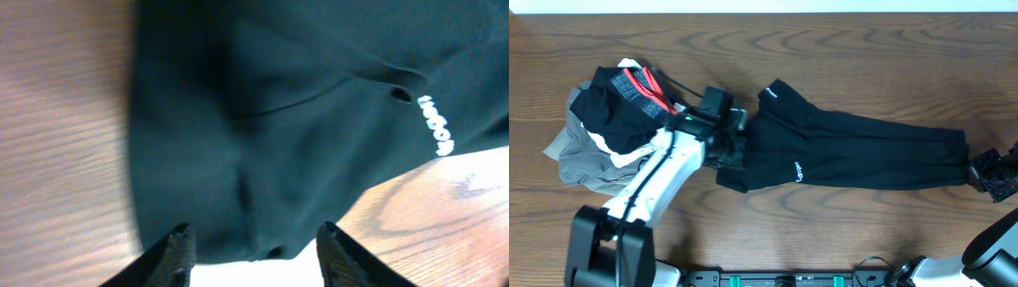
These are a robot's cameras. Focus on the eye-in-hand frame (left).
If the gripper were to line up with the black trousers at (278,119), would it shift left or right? right
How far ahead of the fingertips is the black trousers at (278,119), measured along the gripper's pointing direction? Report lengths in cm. 8.5 centimetres
